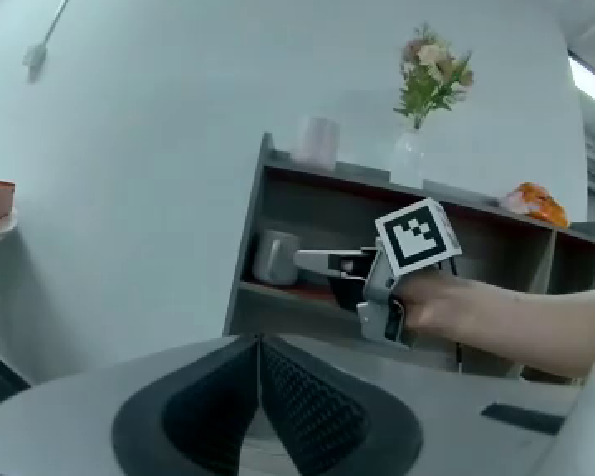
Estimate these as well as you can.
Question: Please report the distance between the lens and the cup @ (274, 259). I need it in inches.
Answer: 17.1 in

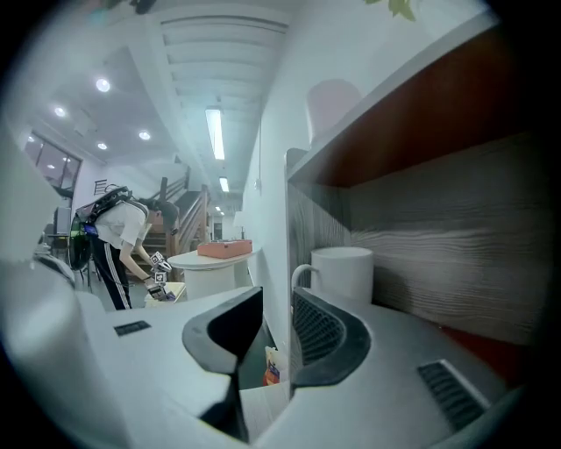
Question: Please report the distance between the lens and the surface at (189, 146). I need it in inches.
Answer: 84.7 in

